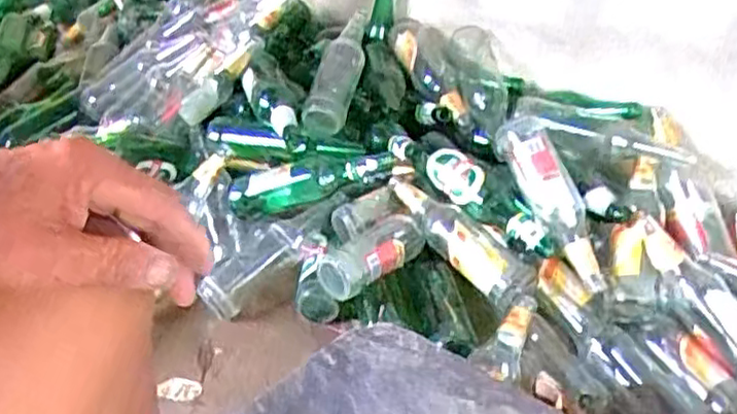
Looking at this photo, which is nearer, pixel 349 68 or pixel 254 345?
pixel 254 345

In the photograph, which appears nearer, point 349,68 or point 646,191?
point 646,191

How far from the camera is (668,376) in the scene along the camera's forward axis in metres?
0.914

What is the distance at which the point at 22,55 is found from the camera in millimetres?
1811

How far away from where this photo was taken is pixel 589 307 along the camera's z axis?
3.199ft

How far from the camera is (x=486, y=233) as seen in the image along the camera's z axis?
3.386 ft

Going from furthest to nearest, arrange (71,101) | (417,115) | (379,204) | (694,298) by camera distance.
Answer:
(71,101), (417,115), (379,204), (694,298)

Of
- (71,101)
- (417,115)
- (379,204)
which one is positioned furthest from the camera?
(71,101)

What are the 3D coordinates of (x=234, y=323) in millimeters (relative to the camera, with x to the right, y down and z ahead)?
(-200, 174, 1058)

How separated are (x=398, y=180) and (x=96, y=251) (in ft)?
2.607

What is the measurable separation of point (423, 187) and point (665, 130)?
14.33 inches

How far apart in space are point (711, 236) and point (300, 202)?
2.024 ft

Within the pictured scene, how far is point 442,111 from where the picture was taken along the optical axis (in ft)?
3.702

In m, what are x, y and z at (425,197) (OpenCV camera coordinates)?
(0.086, -0.015, 1.067)

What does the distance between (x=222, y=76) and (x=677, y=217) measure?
731 millimetres

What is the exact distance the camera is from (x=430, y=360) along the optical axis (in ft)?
2.407

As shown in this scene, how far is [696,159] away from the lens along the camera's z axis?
3.364 ft

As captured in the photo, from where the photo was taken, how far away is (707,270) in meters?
0.943

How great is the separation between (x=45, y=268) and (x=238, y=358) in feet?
2.339

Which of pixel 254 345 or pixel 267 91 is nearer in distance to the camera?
pixel 254 345

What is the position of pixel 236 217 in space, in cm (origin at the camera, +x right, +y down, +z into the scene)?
(-21.9, 1.8, 117.8)

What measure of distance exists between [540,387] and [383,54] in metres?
0.701

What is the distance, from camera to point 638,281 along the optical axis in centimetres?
95.3
